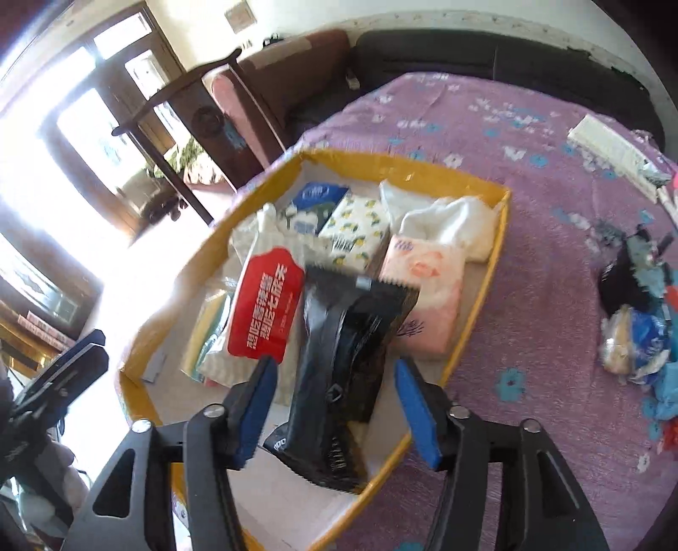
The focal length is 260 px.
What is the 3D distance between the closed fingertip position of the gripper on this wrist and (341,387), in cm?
1.2

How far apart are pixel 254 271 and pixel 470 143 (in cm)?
29.7

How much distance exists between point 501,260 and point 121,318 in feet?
7.696

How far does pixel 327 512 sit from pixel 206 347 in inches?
5.83

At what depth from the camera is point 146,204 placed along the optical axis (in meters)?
2.205

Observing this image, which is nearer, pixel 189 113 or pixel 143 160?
pixel 189 113

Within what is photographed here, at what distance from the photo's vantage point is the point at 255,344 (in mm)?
167

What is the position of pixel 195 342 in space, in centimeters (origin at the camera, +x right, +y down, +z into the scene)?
(-11.3, 4.1, 18.8)

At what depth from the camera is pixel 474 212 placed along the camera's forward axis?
0.160 meters

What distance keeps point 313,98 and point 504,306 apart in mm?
1507

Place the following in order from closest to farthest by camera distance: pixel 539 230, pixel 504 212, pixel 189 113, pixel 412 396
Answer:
pixel 412 396 → pixel 504 212 → pixel 539 230 → pixel 189 113

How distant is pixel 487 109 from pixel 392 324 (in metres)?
0.442

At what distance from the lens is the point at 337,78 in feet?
3.862

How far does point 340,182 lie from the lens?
0.256 metres

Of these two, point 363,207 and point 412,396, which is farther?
point 363,207

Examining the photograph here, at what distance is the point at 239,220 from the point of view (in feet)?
0.813

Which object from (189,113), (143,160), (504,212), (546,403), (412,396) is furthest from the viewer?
(143,160)

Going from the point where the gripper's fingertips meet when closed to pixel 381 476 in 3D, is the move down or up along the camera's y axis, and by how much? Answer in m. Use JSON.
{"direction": "down", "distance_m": 0.048}

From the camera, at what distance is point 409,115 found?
1.094 ft

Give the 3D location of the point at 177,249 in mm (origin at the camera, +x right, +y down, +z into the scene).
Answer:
(-1216, -333, 1736)

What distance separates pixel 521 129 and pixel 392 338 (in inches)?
15.06

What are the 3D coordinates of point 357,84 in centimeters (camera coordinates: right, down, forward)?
(13.4, -120.7, 114.9)

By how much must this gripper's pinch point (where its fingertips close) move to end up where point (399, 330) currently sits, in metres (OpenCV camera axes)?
(0.036, -0.015, 0.017)

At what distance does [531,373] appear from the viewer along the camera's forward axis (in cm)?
13.0

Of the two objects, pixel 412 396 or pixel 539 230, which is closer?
pixel 412 396

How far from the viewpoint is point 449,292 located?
0.149 m

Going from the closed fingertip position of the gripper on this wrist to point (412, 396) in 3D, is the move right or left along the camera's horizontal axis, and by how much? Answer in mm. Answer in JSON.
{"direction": "right", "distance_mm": 30}
